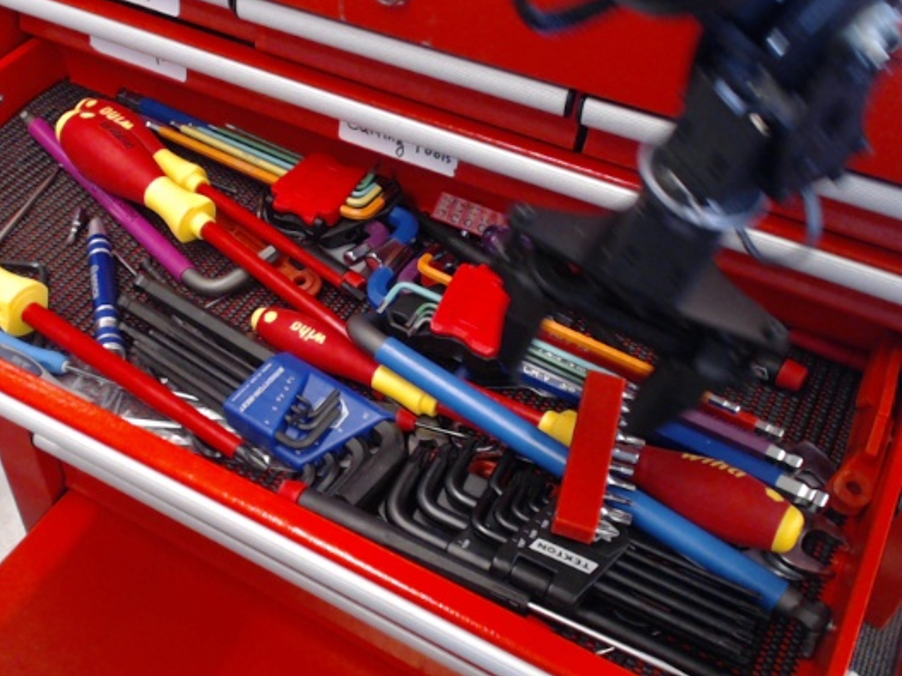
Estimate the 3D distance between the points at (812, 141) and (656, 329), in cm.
9.8
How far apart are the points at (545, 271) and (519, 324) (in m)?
0.023
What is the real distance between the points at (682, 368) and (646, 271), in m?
0.043
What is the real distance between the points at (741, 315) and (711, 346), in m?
0.015
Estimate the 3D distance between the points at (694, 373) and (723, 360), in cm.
1.1
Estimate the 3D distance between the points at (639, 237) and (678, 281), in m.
0.020
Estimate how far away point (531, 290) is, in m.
0.359
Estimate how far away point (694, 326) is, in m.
0.364
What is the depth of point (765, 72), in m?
0.293
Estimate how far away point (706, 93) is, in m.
0.292
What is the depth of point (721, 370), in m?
0.349
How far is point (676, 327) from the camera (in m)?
0.362
